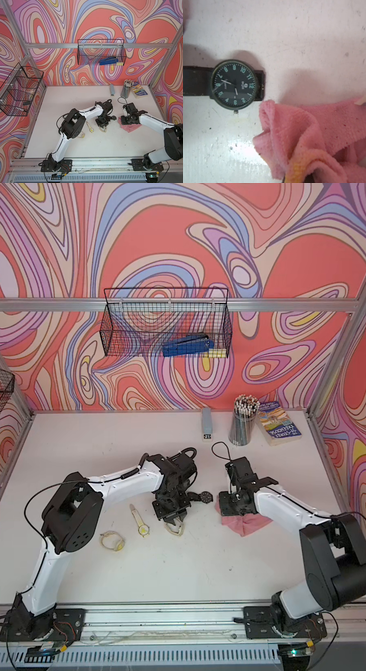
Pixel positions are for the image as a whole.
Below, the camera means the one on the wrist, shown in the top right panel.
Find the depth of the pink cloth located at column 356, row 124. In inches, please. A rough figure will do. 4
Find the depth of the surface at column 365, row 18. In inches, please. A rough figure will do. 4
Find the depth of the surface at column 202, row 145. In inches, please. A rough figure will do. 6
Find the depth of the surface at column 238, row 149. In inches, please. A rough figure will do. 6
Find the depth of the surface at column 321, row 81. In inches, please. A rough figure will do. 4
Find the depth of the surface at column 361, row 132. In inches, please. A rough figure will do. 4
